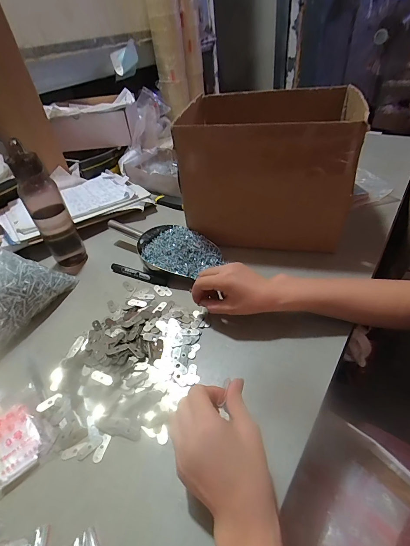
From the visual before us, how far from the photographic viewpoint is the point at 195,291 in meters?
0.468

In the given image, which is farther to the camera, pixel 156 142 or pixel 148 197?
pixel 156 142

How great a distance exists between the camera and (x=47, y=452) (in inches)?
13.88

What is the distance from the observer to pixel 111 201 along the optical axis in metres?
0.739

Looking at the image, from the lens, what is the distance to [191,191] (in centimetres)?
55.8

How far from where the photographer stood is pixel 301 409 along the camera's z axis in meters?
0.368

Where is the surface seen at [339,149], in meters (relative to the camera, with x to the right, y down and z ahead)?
(0.208, -0.192, 0.451)

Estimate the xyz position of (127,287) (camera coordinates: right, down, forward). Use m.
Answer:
(-0.151, 0.027, 0.567)

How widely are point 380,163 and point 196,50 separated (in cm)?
83.1

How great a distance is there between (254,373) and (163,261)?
10.66 inches

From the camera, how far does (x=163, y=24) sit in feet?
3.359

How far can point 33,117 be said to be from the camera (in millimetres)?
759

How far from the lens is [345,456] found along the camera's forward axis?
18.09 inches

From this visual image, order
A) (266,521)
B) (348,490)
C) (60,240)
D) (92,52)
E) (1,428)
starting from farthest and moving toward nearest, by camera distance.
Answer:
(92,52) → (60,240) → (348,490) → (1,428) → (266,521)

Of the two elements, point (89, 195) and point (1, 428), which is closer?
point (1, 428)

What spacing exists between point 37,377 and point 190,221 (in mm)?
382

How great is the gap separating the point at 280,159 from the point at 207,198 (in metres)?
0.152

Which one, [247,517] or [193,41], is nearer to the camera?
[247,517]

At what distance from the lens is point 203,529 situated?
292 mm

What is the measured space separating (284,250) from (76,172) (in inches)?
24.71

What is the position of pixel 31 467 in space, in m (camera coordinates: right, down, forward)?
(-0.201, 0.226, 0.339)

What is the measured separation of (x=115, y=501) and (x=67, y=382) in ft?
0.541

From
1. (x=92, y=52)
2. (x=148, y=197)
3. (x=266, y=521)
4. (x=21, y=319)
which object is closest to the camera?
(x=266, y=521)
